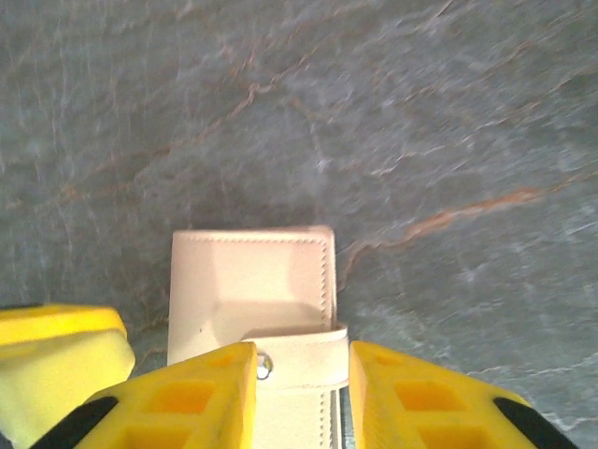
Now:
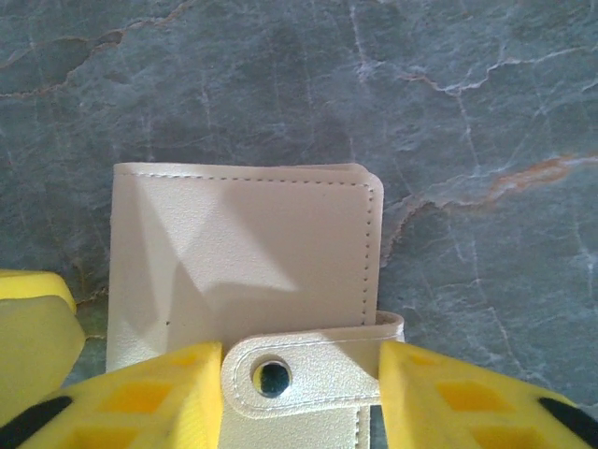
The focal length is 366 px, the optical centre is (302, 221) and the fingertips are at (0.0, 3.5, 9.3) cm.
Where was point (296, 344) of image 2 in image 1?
[279, 345]
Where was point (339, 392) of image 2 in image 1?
[307, 379]
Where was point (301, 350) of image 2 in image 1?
[282, 348]
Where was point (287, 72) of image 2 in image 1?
[275, 167]
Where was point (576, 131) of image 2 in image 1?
[453, 194]
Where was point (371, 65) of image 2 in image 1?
[325, 160]
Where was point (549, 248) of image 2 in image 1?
[444, 269]
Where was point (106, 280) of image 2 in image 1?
[164, 309]
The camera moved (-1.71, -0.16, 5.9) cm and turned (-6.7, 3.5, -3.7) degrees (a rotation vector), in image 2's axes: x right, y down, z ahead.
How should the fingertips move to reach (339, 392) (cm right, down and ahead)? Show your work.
In image 1: (307, 379)
Lens distortion: small
Without the rotation = (307, 379) rotated by (6.7, -3.5, 3.7) degrees = (276, 330)
Parallax in x = 276 − 339 = -63 px
Pixels from centre = 276 − 302 = -26 px
Depth = (focal length × move right − pixels from centre × move ahead) / parallax = (366 × (-1.71) − (-26) × 5.9) / (-63) = (-625.86 − (-153.4)) / (-63) = -472.46 / (-63) = 7.5 cm
Right of the camera = (x − centre x) × depth / focal length = (339 − 302) × 7.5 / 366 = 0.8 cm
Down from the camera = (y − centre y) × depth / focal length = (392 − 221) × 7.5 / 366 = 3.5 cm
From the fingertips = (right, down, depth) − fingertips = (0.8, 3.5, 7.5) − (0.0, 3.5, 9.3) = (0.8, 0.0, -1.8) cm
Is that point where the fingertips would close? yes
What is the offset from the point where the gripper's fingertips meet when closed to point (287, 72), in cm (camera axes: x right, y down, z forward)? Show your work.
In image 1: (275, 167)
Lens distortion: small
Without the rotation = (275, 167) rotated by (6.7, -3.5, 3.7) degrees = (256, 119)
Parallax in y = 119 − 72 = 47 px
Pixels from centre = 119 − 221 = -102 px
Depth = (focal length × move down − pixels from centre × move ahead) / parallax = (366 × (-0.16) − (-102) × 5.9) / 47 = (-58.56 − (-601.8)) / 47 = 543.24 / 47 = 11.6 cm
Right of the camera = (x − centre x) × depth / focal length = (287 − 302) × 11.6 / 366 = -0.5 cm
Down from the camera = (y − centre y) × depth / focal length = (72 − 221) × 11.6 / 366 = -4.7 cm
From the fingertips = (right, down, depth) − fingertips = (-0.5, -4.7, 11.6) − (0.0, 3.5, 9.3) = (-0.5, -8.2, 2.3) cm
Is that point where the fingertips would close? no
